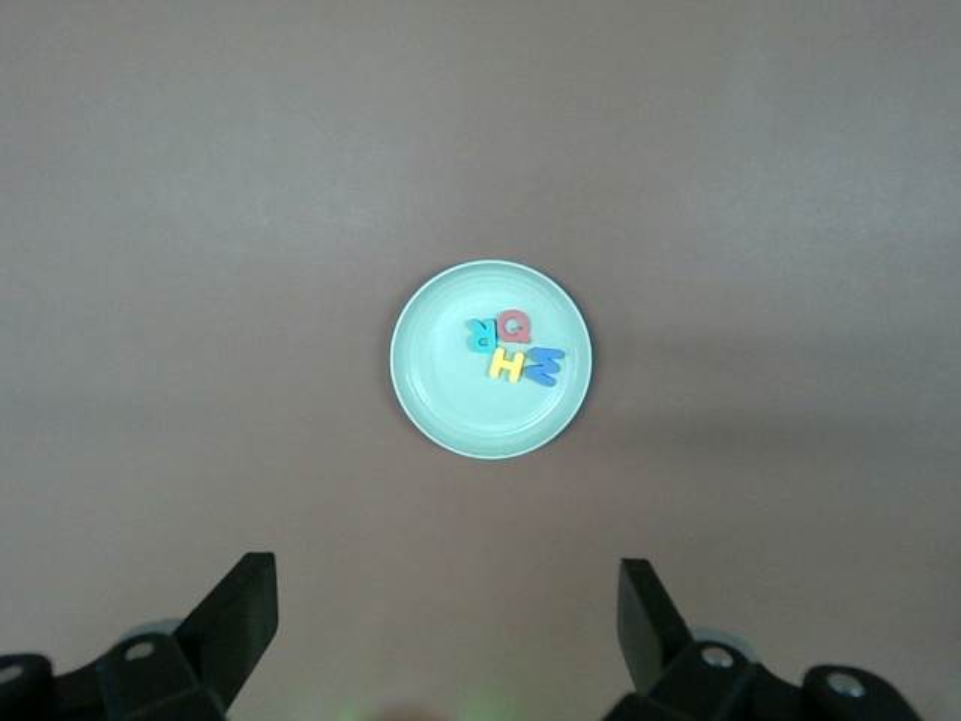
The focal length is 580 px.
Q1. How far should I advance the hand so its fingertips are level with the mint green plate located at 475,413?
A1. approximately 44.3 centimeters

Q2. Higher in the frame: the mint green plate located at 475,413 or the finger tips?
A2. the mint green plate located at 475,413

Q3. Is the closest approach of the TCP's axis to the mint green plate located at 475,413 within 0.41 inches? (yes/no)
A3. no

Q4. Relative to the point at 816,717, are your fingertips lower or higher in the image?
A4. higher

